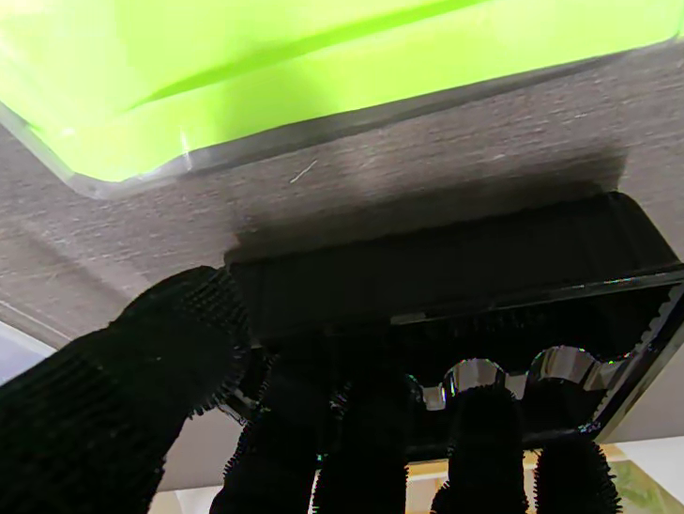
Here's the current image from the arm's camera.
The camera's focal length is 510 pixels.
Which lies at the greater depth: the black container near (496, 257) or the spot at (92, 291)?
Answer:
spot at (92, 291)
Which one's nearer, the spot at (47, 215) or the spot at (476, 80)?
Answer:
spot at (476, 80)
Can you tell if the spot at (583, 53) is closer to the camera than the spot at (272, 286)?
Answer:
yep
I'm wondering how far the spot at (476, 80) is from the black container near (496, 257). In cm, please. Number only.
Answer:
4.1
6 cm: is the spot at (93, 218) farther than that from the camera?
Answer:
yep
